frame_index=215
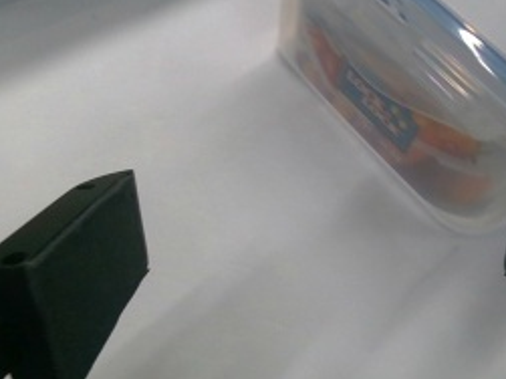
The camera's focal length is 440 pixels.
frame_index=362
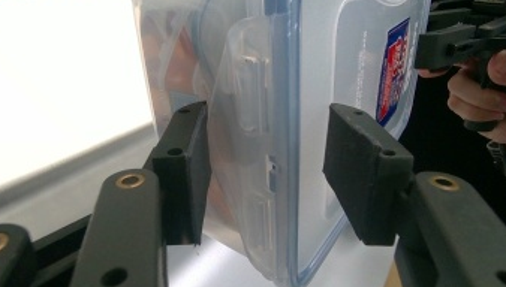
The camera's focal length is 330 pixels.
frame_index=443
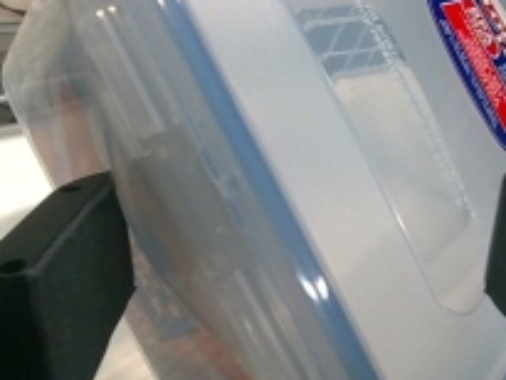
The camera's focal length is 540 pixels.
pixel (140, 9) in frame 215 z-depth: 19.4 centimetres
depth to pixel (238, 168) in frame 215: 15.9 centimetres
